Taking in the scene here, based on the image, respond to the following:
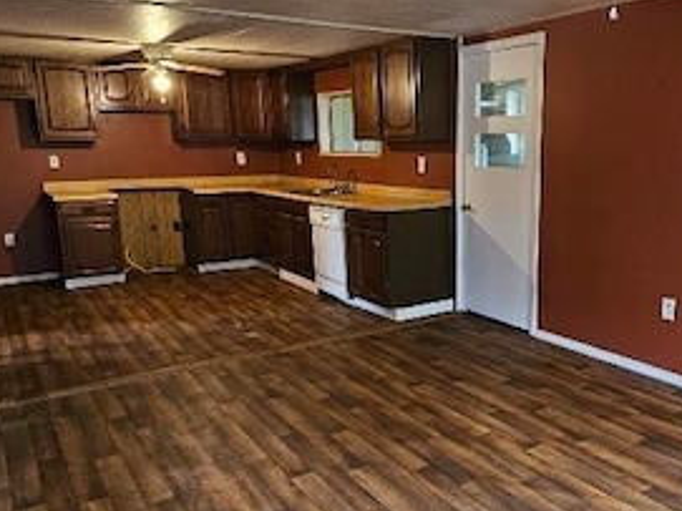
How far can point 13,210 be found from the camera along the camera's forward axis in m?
6.97

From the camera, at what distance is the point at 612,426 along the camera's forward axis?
3143mm

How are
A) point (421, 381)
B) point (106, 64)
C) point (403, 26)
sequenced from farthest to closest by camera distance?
point (106, 64), point (403, 26), point (421, 381)

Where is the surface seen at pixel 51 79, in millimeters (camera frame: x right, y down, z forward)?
(-2657, -1638, 6778)

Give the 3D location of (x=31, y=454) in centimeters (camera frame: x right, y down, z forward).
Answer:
(-140, 94, 323)

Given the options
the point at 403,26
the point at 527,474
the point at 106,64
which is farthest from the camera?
the point at 106,64

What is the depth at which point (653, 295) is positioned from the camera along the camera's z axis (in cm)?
373

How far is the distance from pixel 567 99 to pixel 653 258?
1209 mm

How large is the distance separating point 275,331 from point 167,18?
7.42 feet

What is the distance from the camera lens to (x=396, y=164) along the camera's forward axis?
19.8 ft

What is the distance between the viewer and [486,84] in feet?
16.4

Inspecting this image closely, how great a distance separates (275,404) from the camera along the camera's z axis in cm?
368

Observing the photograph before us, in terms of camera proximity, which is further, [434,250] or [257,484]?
[434,250]

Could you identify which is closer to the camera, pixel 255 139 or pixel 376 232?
pixel 376 232

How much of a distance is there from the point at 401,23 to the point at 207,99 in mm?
3362

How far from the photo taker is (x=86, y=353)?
4726 millimetres

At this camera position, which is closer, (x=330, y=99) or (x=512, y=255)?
(x=512, y=255)

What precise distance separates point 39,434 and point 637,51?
12.6ft

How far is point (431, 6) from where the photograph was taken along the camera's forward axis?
3.99 metres

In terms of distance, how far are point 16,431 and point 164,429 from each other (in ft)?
2.40

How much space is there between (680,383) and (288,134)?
501 centimetres

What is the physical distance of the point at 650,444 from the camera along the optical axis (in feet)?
9.61

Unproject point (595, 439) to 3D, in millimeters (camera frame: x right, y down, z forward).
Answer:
(1266, 909, 3025)
